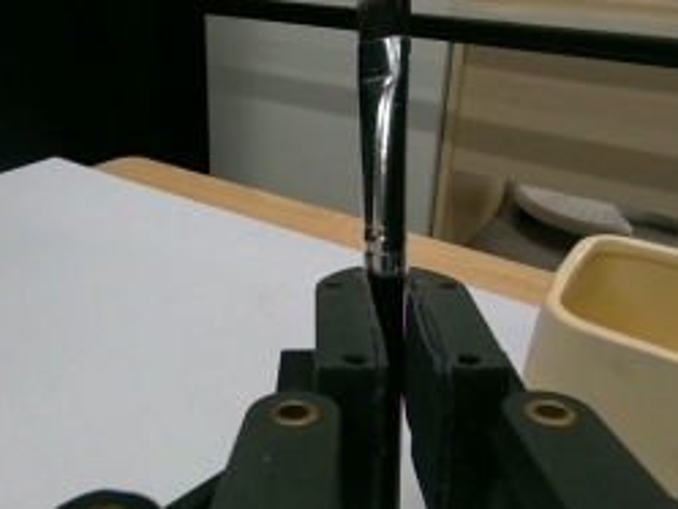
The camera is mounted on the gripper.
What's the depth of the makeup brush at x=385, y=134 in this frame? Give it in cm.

9.8 cm

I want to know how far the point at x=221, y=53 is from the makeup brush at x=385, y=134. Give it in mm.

1793 mm

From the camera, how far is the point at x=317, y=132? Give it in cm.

168.4 cm

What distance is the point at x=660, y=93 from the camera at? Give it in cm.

121.7 cm

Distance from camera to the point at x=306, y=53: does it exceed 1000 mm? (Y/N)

Y

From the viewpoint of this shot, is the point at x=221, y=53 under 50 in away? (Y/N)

N

